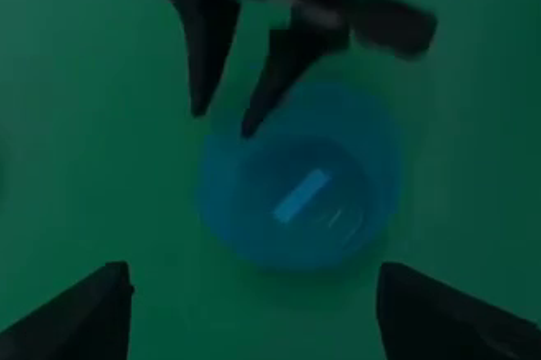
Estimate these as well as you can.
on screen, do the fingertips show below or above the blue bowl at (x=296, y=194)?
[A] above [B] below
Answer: B
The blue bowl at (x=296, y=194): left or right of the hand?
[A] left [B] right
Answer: B
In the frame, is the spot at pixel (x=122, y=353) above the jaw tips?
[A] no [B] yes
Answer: A
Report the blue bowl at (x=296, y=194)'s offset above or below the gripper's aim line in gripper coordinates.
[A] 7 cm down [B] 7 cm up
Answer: A
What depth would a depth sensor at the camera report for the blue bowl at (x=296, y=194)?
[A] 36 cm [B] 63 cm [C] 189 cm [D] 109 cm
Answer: A
